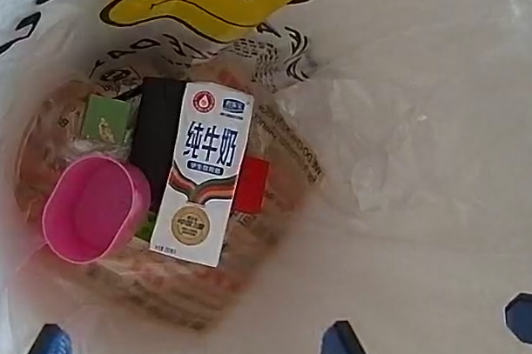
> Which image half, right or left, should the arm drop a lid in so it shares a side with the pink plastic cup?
Left.
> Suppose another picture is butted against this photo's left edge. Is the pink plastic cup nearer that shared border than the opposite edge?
Yes.
